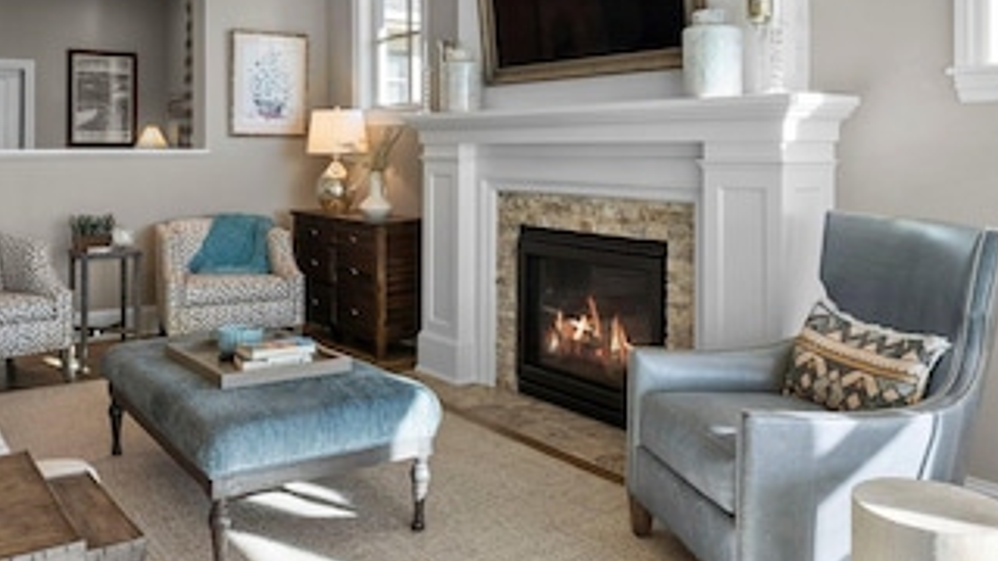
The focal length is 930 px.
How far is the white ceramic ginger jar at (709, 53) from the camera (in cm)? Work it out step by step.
Opposite edges: (712, 7), (712, 98)
True size ≈ 32.1 cm
Size in pixels = 98 − 7 = 91 px
Distance from the camera = focal length × true size / size in pixels = 930 × 32.1 / 91 = 328.1 cm
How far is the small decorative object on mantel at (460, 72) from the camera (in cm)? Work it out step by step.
Opposite edges: (460, 43), (460, 113)
True size ≈ 34.5 cm
Size in pixels = 113 − 43 = 70 px
Distance from the camera = focal length × true size / size in pixels = 930 × 34.5 / 70 = 458.4 cm
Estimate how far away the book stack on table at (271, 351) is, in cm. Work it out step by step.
Opposite edges: (233, 357), (318, 347)
True size ≈ 27.4 cm
Size in pixels = √((318 − 233)² + (357 − 347)²) = 86 px
Distance from the camera = focal length × true size / size in pixels = 930 × 27.4 / 86 = 296.3 cm
